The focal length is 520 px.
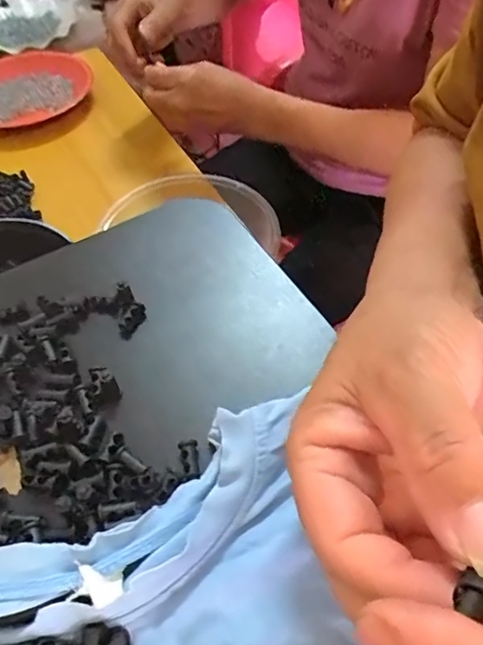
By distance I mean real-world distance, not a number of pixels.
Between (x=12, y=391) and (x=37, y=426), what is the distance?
0.93 inches

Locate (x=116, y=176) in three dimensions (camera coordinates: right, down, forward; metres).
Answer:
(-0.178, -0.206, 0.749)

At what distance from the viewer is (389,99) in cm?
61.2

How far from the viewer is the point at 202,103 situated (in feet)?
1.961

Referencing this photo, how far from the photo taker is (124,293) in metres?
0.267

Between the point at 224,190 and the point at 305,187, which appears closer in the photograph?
the point at 224,190

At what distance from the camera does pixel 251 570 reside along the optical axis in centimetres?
19.2

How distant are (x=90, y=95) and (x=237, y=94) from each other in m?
0.283

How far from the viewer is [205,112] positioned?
0.595m

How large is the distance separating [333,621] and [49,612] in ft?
0.333

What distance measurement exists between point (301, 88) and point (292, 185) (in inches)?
5.38

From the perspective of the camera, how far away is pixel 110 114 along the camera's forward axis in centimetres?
82.7

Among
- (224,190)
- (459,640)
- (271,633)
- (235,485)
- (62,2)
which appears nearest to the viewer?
(459,640)

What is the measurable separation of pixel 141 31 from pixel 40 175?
27.5 centimetres

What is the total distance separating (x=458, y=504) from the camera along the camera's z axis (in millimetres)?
126

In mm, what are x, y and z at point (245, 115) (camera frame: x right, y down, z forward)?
(4, -232, 604)

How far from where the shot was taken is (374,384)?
0.157 metres

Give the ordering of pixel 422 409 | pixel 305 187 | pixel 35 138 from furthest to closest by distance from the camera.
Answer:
pixel 35 138, pixel 305 187, pixel 422 409

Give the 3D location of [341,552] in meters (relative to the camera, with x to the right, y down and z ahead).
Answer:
(0.027, 0.063, 0.139)

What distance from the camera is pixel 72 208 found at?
75.2 centimetres

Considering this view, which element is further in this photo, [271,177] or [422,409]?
[271,177]

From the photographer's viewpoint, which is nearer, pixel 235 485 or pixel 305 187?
pixel 235 485

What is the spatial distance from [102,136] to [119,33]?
23.7 centimetres
